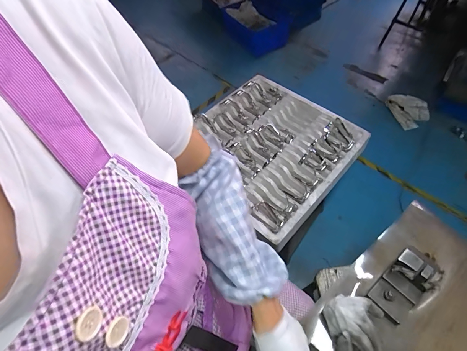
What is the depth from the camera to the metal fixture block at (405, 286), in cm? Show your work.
Edges: (428, 256), (381, 310)
Physical size across the view ~ 11.8 cm
Apparent size = sqrt((428 - 381)**2 + (310 - 256)**2) = 72 px
Focal length ~ 280 px
Distance = focal length * physical size / apparent size = 280 * 11.8 / 72 = 45.9 cm
